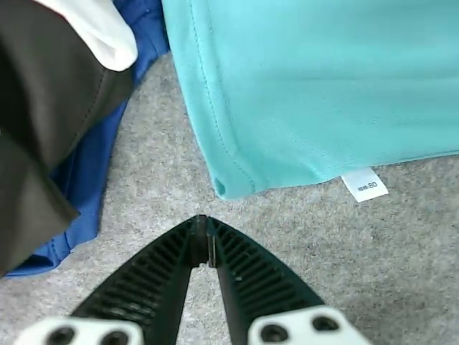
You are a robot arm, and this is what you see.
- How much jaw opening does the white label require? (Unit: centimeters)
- 1.7 cm.
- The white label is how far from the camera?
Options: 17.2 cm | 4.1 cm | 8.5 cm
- 17.2 cm
